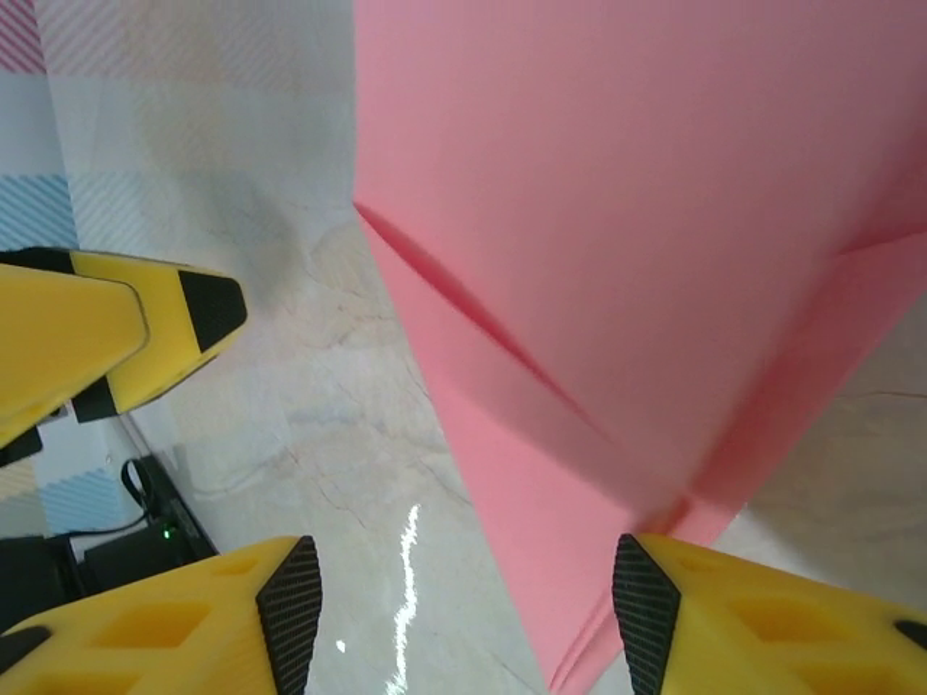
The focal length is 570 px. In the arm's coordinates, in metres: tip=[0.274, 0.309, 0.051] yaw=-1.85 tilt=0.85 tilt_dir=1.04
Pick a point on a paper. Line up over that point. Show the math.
Paper: pixel (638, 246)
Where the gripper would land: (608, 481)
Offset right in the image ≈ 0.004 m
Offset up in the image ≈ 0.049 m
Image right, in the arm's axes = (cos(yaw), sin(yaw)) = (cos(-1.85), sin(-1.85)) = (-0.276, -0.961)
Image up, in the arm's axes = (-sin(yaw), cos(yaw)) = (0.961, -0.276)
Move = offset right × image right + offset up × image up = 0.004 × (-0.276, -0.961) + 0.049 × (0.961, -0.276) = (0.046, -0.017) m
Target = tip + move = (0.274, 0.309) + (0.046, -0.017) = (0.320, 0.292) m
Length of the move = √(0.046² + (-0.017)²) = 0.049 m
Lined up before moving (within 0.02 m)? 0.049 ≥ 0.02, so no
